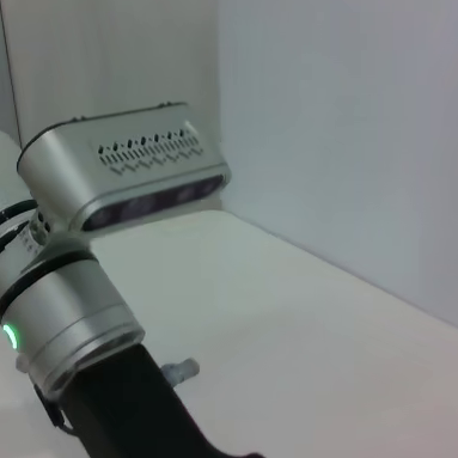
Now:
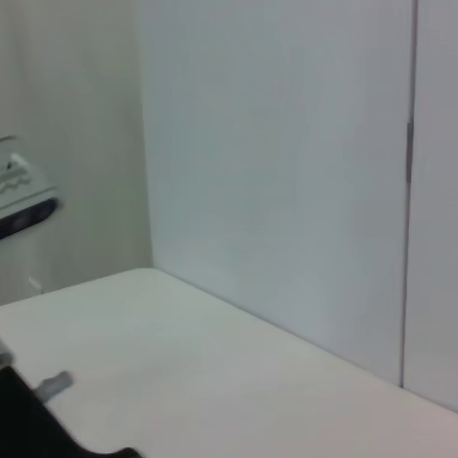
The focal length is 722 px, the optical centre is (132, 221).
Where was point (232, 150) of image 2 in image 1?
[315, 87]
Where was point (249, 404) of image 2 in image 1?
[322, 351]
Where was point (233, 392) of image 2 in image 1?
[306, 338]
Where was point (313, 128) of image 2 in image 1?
[409, 65]
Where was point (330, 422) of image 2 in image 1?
[409, 374]
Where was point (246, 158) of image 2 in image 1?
[330, 96]
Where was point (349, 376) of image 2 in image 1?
[430, 328]
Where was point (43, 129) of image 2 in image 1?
[110, 66]
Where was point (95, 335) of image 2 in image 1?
[162, 274]
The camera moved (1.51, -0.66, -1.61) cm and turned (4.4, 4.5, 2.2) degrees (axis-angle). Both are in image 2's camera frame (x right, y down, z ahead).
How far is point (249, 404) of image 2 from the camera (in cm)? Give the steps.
Same point in image 1: (322, 351)
Lens distortion: small
Corrected for the turn = (322, 351) rotated by (-4.4, -4.5, -2.2) degrees = (271, 400)
Parallax in x = 271 - 249 = 22 px
Pixels from centre = 271 - 132 = 139 px
Depth = (focal length * move right - pixels from centre * move ahead) / parallax = (722 * 1.51 - 139 * (-1.61)) / 22 = (1090.22 - (-223.79)) / 22 = 1314.01 / 22 = 59.7 cm
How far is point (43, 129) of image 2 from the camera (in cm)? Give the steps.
Same point in image 1: (110, 66)
Lens distortion: small
Corrected for the turn = (110, 66) rotated by (-4.4, -4.5, -2.2) degrees = (49, 124)
Parallax in x = 49 - 43 = 6 px, too small to triangulate
Estimated depth: about 150.5 cm
